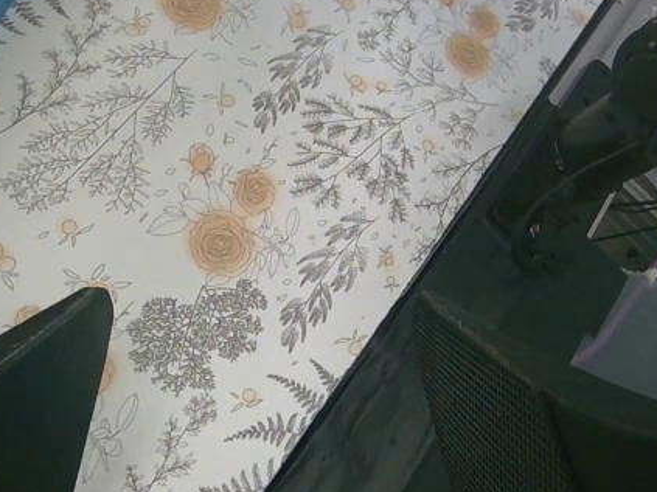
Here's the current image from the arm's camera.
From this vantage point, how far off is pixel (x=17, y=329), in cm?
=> Somewhere near 10.8 cm.
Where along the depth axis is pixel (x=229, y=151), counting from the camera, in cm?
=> 38.4 cm.
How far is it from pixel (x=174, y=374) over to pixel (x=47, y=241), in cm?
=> 10.3 cm
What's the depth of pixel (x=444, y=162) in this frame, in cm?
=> The depth is 44.8 cm.
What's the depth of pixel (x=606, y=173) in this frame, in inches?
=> 17.7 in from the camera.
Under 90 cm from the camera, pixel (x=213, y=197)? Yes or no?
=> yes
